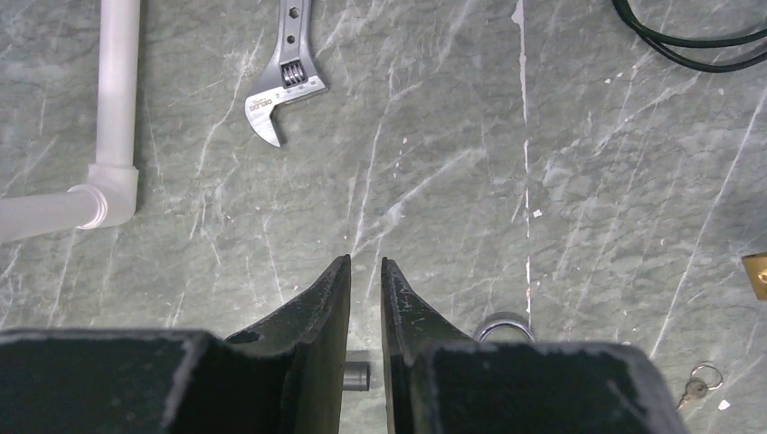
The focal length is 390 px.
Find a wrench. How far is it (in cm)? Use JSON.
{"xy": [288, 81], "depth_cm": 30.9}
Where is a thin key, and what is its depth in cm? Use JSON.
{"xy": [695, 389], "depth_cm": 34.4}
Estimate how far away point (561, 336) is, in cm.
34.1
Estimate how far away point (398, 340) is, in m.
0.07
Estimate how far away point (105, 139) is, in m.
0.30
